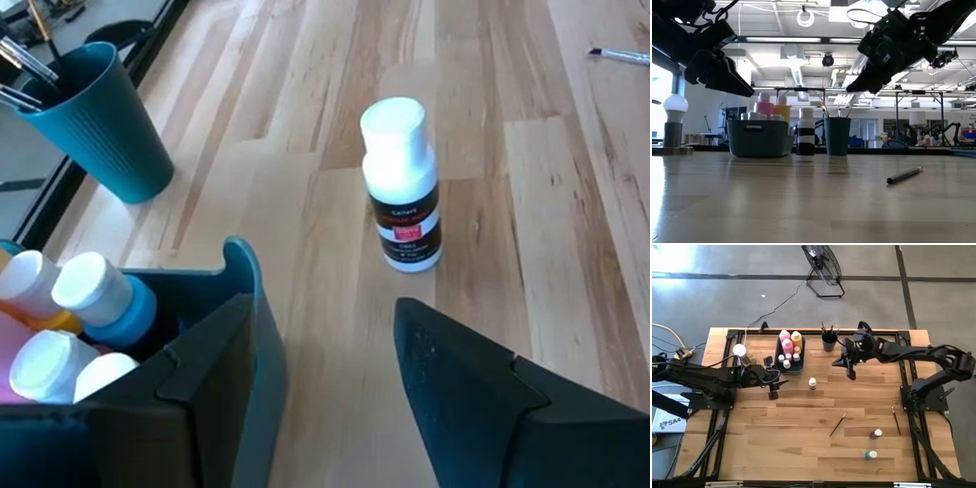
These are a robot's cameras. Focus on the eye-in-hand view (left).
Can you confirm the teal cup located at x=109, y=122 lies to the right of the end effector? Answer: no
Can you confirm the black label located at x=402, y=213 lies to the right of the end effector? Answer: yes
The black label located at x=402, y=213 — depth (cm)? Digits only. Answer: 20.9
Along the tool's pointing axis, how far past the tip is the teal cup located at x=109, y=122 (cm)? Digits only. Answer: 21.9
